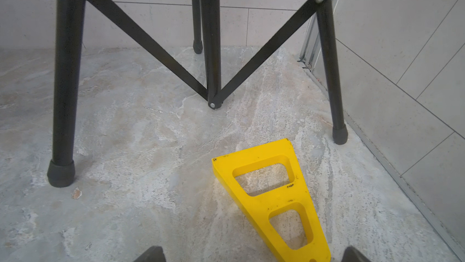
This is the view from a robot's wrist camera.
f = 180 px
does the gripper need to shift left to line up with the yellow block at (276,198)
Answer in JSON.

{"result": false}

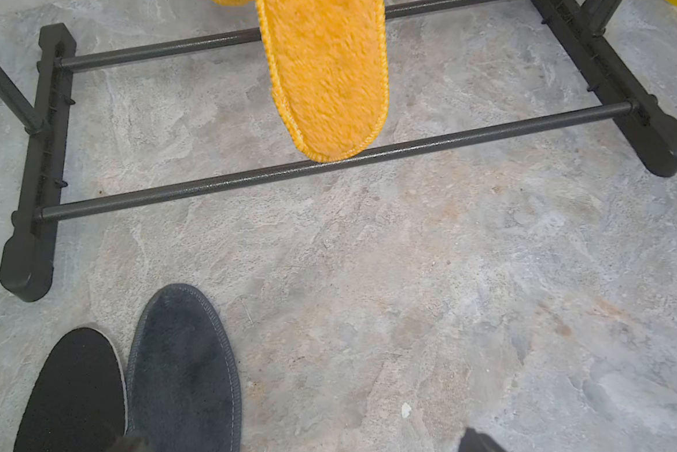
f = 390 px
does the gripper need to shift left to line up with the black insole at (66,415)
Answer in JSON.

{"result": true}

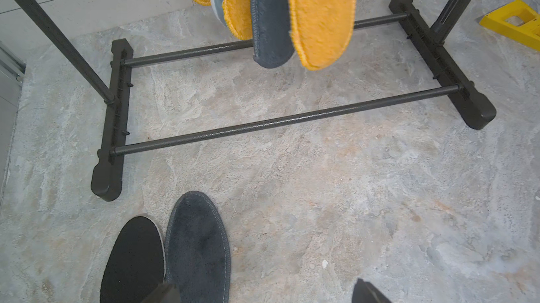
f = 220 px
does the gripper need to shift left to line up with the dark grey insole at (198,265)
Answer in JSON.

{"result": true}

